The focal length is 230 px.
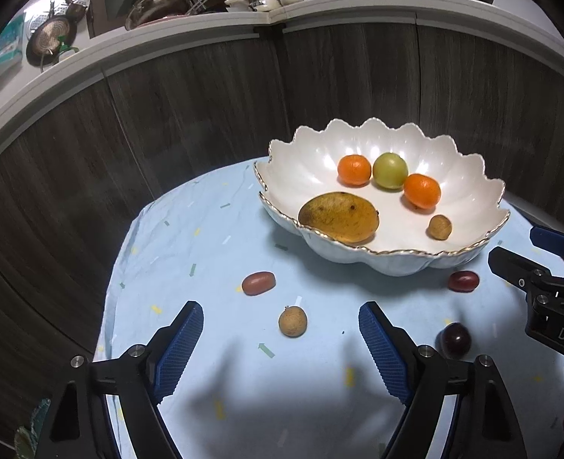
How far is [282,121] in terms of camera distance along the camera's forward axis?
2.103 feet

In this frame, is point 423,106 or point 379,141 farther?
point 423,106

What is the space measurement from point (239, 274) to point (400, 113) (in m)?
0.469

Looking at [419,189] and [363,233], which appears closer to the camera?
[363,233]

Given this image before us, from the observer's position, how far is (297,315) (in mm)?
164

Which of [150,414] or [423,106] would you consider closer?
[150,414]

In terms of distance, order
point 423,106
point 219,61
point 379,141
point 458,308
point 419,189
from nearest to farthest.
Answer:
point 458,308 → point 419,189 → point 379,141 → point 423,106 → point 219,61

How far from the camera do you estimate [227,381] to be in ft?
0.470

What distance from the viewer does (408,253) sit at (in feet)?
0.406

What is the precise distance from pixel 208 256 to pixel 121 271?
0.404 ft

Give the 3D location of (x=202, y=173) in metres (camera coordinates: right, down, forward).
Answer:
(-0.186, -0.133, 0.514)

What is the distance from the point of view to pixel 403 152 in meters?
0.307

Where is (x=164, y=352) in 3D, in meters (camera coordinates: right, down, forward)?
(-0.042, 0.044, 0.068)

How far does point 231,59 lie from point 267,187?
0.435 meters

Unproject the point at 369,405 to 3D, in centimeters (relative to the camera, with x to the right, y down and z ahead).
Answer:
(6.0, 11.7, 11.5)

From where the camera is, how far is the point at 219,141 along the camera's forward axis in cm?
51.4

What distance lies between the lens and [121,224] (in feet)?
1.313

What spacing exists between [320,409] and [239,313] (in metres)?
0.105

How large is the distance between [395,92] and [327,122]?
0.694 feet

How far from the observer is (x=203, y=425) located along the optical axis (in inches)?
4.54

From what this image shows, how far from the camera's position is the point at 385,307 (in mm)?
171

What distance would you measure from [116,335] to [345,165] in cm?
33.1

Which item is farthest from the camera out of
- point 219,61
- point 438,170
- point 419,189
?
point 219,61
